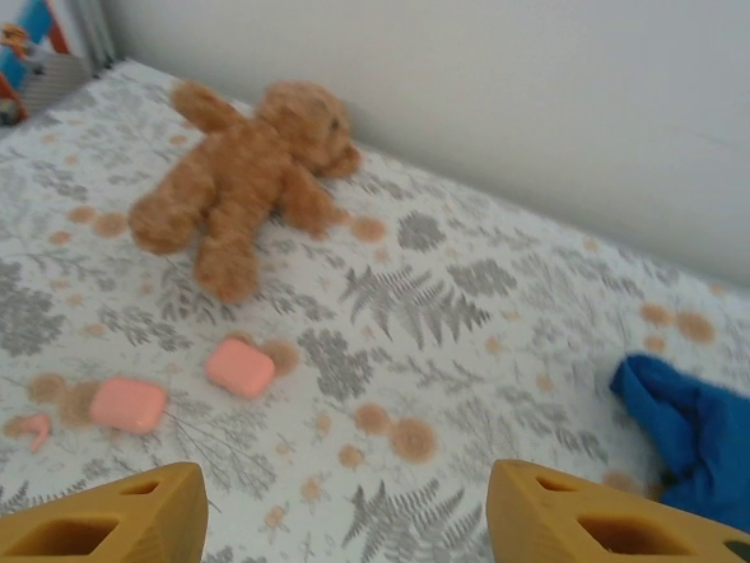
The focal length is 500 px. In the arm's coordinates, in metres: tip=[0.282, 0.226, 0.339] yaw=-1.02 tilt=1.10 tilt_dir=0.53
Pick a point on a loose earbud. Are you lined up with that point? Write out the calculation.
Loose earbud: pixel (38, 427)
Going straight down, the gripper lands: below the picture
Gap right in the picture ≈ -0.251 m
Gap up in the picture ≈ 0.141 m
Picture right, in the arm's axes = (cos(yaw), sin(yaw)) = (cos(-1.02), sin(-1.02)) = (0.523, -0.852)
Picture up, in the arm's axes = (-sin(yaw), cos(yaw)) = (0.852, 0.523)
Move = gap right × picture right + gap up × picture up = -0.251 × (0.523, -0.852) + 0.141 × (0.852, 0.523) = (-0.011, 0.288) m
New position = tip + move = (0.282, 0.226) + (-0.011, 0.288) = (0.271, 0.514) m
Distance to move = √((-0.011)² + 0.288²) = 0.288 m
Lined up (within 0.02 m)? 0.288 ≥ 0.02, so no
